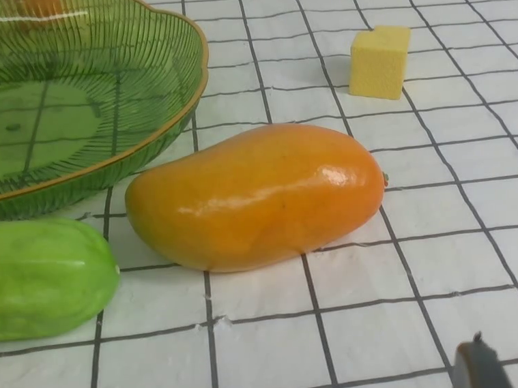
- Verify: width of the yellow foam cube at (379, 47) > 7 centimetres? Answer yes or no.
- no
